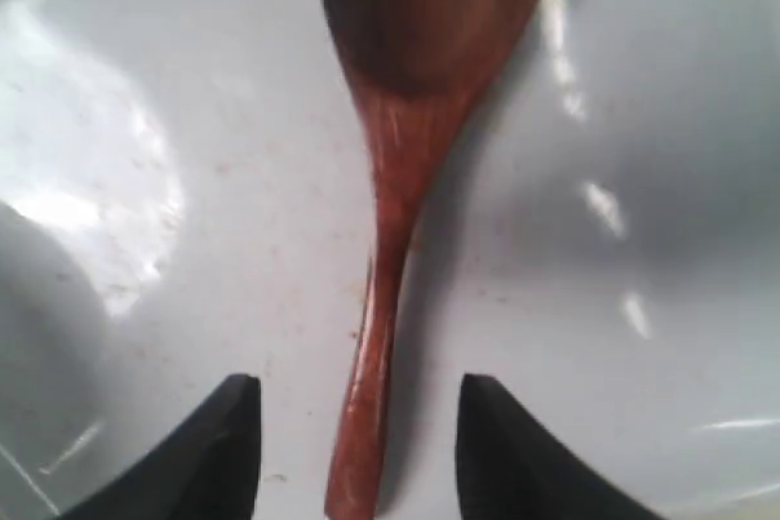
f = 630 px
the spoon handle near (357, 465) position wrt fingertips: Left by 0.001m / down by 0.043m / forward by 0.040m.
